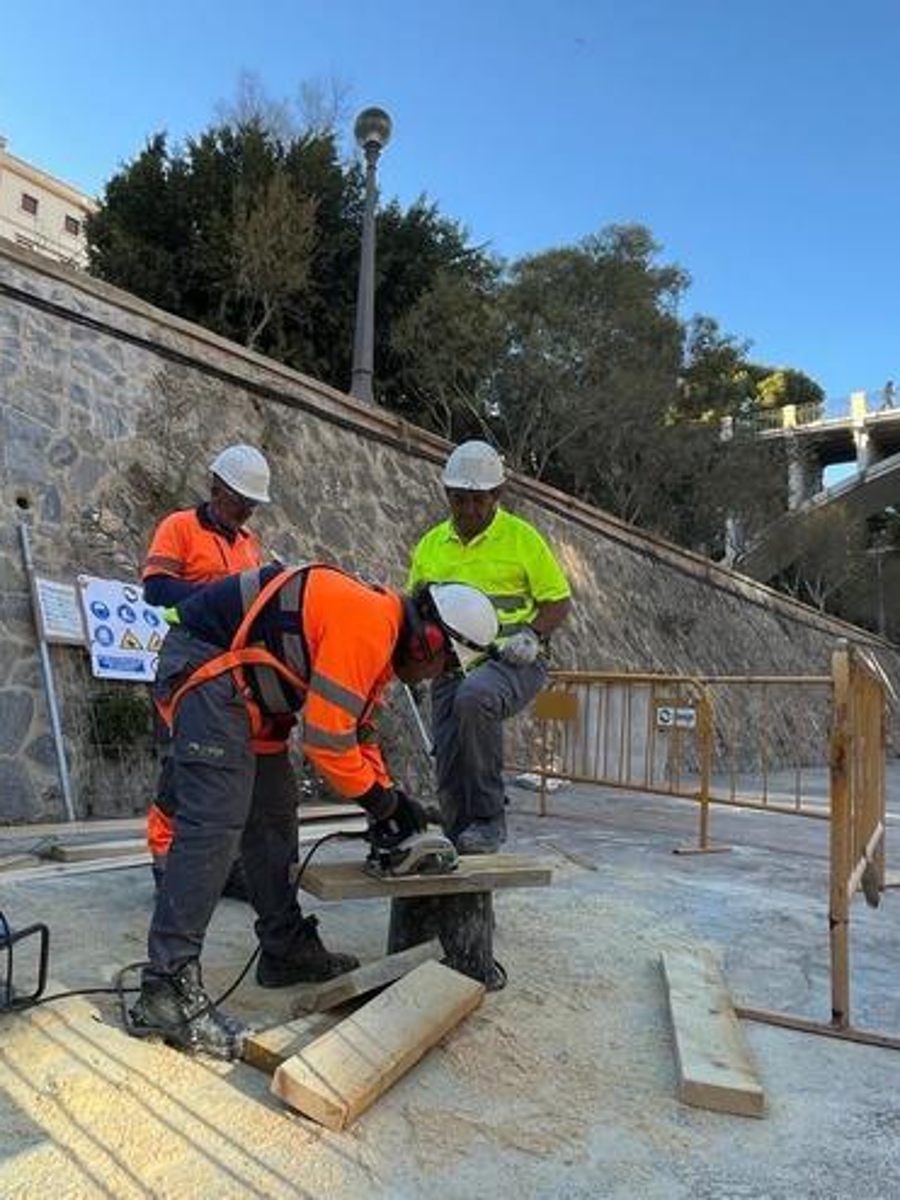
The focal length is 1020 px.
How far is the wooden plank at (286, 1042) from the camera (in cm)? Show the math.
Edge pixels: (242, 1052), (343, 1019)
Real span ≈ 28.3 cm
Span in pixels = √((343 - 242)² + (1052 - 1019)²) = 106 px
Depth = focal length × real span / span in pixels = 1020 × 28.3 / 106 = 272.3 cm
